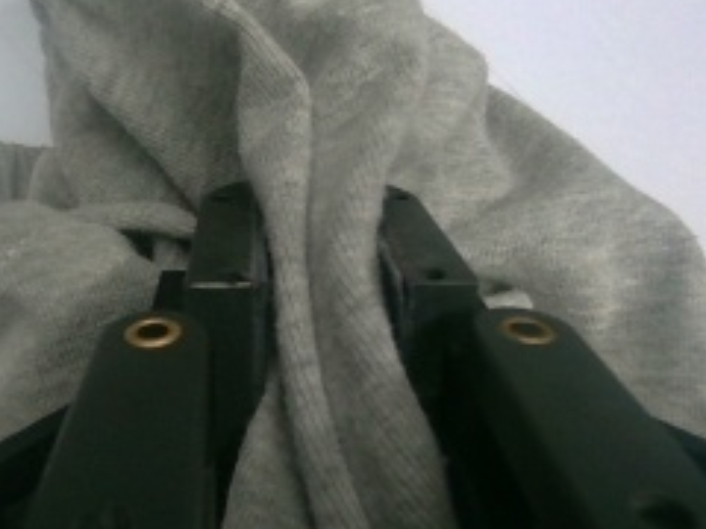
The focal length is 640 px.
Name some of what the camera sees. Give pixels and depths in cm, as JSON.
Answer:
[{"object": "garment", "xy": [339, 72], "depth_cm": 9.6}]

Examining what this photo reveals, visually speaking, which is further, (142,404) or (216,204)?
(216,204)

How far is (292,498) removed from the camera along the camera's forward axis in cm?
7.7

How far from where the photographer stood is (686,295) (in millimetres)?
107

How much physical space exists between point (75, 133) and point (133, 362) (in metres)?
0.049

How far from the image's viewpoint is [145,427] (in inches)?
2.35

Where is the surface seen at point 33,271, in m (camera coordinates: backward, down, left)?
(-0.087, 0.001, 0.046)

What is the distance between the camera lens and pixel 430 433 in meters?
0.082

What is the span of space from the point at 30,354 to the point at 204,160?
38mm

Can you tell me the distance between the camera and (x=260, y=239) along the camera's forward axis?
9.1cm

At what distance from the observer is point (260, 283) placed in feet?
0.275

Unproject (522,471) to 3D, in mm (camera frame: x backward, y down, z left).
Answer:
(-65, 20, -16)

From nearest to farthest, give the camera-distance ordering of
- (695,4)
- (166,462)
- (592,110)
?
(166,462) → (592,110) → (695,4)

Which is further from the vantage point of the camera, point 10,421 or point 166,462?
point 10,421

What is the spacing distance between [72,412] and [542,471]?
4.5 cm

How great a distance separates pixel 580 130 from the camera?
224 millimetres

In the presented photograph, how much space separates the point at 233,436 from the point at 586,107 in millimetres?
192

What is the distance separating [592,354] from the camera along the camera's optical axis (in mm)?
73
